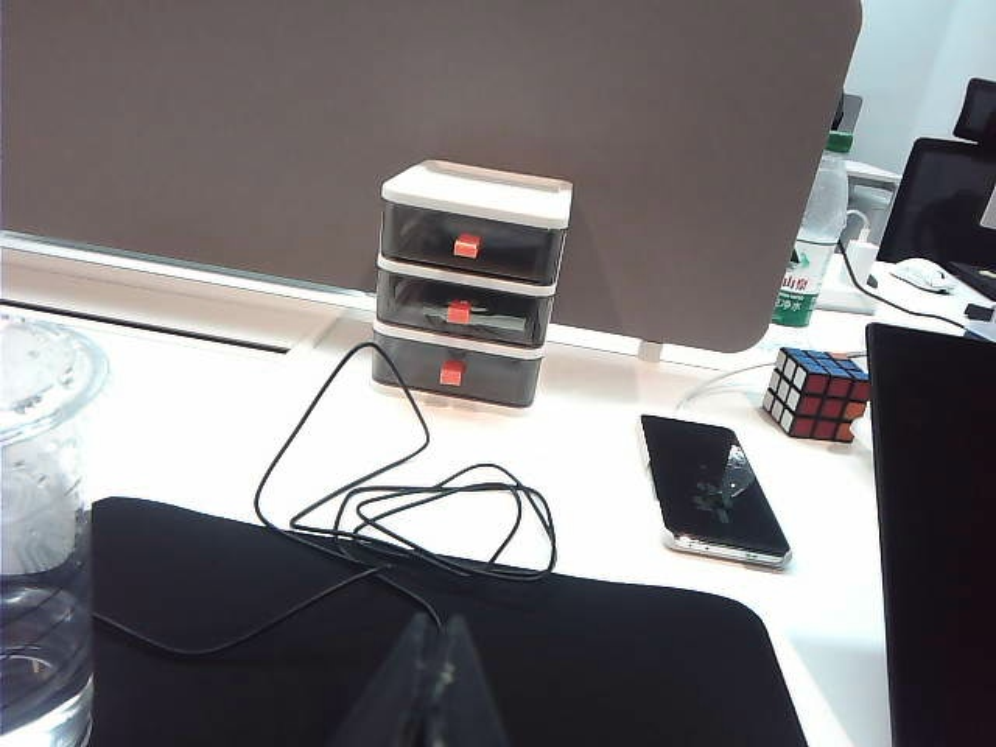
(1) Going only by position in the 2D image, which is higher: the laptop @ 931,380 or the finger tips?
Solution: The laptop @ 931,380
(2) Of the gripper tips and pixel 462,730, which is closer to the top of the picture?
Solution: The gripper tips
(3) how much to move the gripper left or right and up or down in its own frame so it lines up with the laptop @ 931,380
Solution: Right 209 mm; down 102 mm
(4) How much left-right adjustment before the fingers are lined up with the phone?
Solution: Right 134 mm
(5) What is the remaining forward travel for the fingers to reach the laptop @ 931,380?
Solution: Around 233 mm
